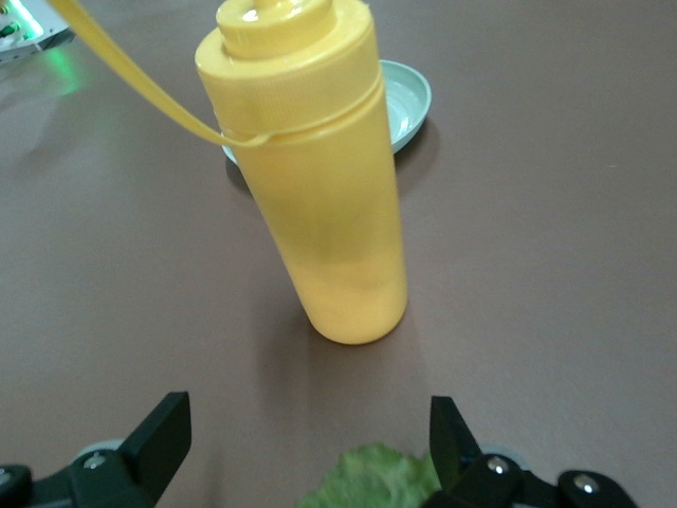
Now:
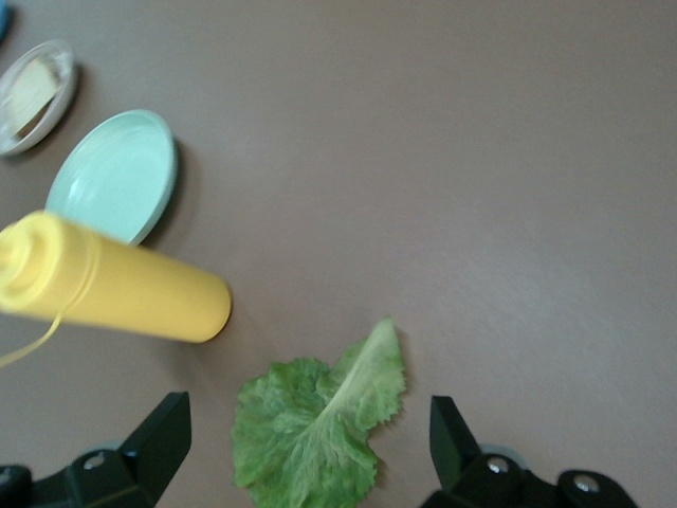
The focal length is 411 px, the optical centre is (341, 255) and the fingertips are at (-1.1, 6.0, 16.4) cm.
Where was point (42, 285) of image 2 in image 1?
[305, 61]
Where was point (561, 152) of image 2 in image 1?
out of view
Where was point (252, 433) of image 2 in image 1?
out of view
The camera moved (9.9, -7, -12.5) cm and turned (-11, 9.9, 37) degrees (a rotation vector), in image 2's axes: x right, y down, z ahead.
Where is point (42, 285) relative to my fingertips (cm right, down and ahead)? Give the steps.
Same point in image 1: (305, 61)
Lens distortion: small
Without the rotation = (305, 61) rotated by (11, -9.9, -37) degrees = (70, 43)
Parallax in y = 43 − 285 = -242 px
Pixels from centre = 43 − 255 = -212 px
Depth = (focal length × move down − pixels from centre × move ahead) ÷ parallax = (411 × (-7) − (-212) × (-12.5)) ÷ (-242) = (-2877 − 2650) ÷ (-242) = -5527 ÷ (-242) = 22.8 cm
Right of the camera ≈ -16.8 cm
Down from the camera ≈ 1.7 cm
From the fingertips = (right, down, depth) − fingertips = (-16.8, 1.7, 22.8) − (-1.1, 6.0, 16.4) = (-15.7, -4.3, 6.4) cm
Is that point where the fingertips would close? no
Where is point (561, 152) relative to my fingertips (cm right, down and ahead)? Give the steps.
Same point in image 1: out of view, so can't triangulate
Depth by eye ≈ 29.7 cm
Right of the camera ≈ 16.1 cm
Down from the camera ≈ -7.5 cm
From the fingertips = (right, down, depth) − fingertips = (16.1, -7.5, 29.7) − (-1.1, 6.0, 16.4) = (17.2, -13.5, 13.3) cm
Is that point where the fingertips would close? no
